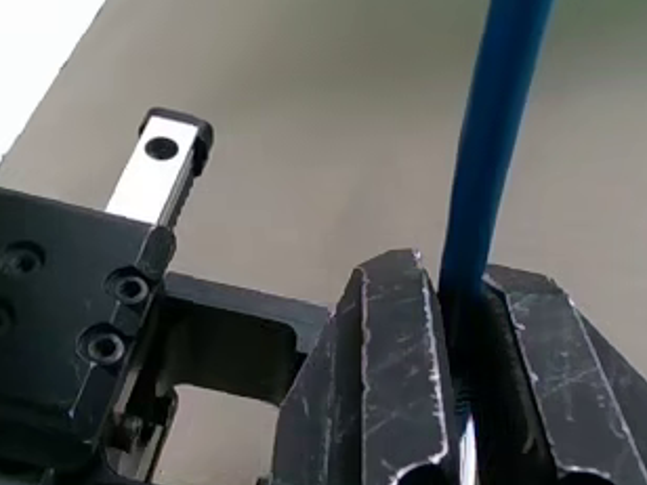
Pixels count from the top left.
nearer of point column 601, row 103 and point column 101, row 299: point column 101, row 299
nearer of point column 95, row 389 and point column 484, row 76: point column 484, row 76
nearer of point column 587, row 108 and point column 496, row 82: point column 496, row 82
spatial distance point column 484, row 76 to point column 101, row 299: 2.4 inches
